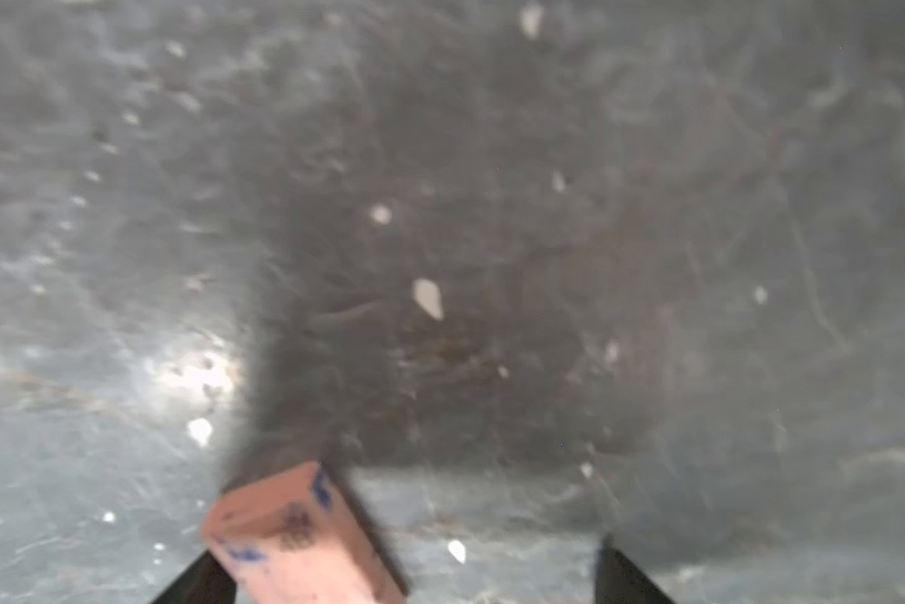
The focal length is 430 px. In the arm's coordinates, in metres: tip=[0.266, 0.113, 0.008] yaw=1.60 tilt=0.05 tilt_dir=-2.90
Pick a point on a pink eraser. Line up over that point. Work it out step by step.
Pink eraser: at (307, 577)
Spot straight below the gripper: (423, 555)
Gap right in the picture ≈ -0.024 m
Gap up in the picture ≈ 0.006 m (measured parallel to the ground, though from here the point appears below the landing spot)
Picture right, in the arm's axes = (cos(yaw), sin(yaw)) = (cos(1.60), sin(1.60)) = (-0.029, 1.000)
Picture up, in the arm's axes = (-sin(yaw), cos(yaw)) = (-1.000, -0.029)
Move = gap right × picture right + gap up × picture up = -0.024 × (-0.029, 1.000) + 0.006 × (-1.000, -0.029) = (-0.005, -0.024) m
Target = tip + move = (0.266, 0.113) + (-0.005, -0.024) = (0.261, 0.089) m
Distance to move = √((-0.005)² + (-0.024)²) = 0.025 m
Lined up before moving (within 0.02 m)? 0.025 ≥ 0.02, so no
